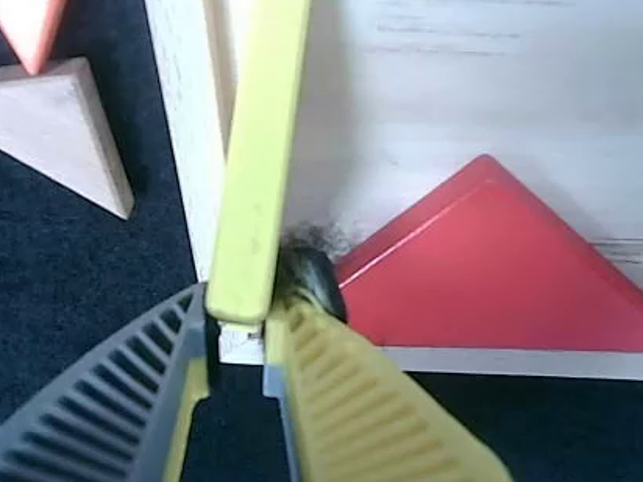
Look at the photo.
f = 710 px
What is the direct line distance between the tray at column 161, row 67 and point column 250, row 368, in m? 0.085 m
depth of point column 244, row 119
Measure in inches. 4.5 in
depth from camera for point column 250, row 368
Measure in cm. 18.1 cm
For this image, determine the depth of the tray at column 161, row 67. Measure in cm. 12.7 cm
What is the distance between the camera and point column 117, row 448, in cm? 8.9 cm
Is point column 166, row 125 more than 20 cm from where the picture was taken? nope
